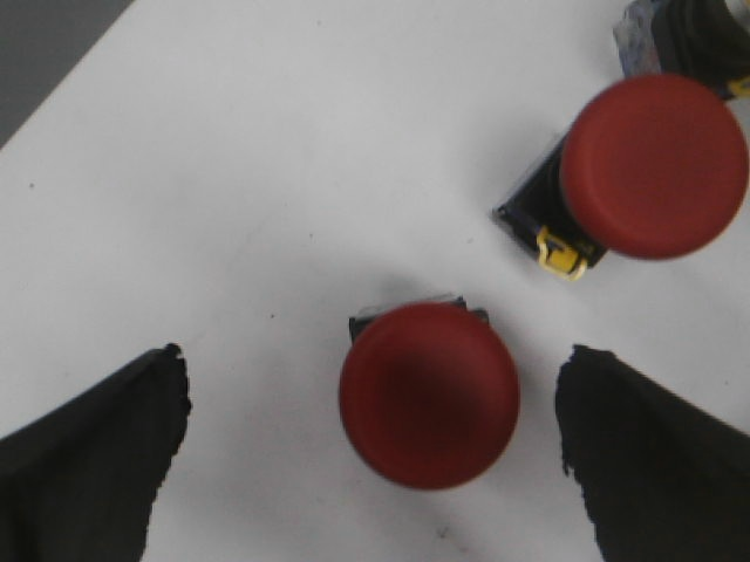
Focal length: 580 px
> Is a white table visible? Return a boolean.
true
> Check whether the width of the red button at pixel x=430, y=395 is under 8 cm. Return a boolean.
true
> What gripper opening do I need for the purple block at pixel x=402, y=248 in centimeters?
not in view
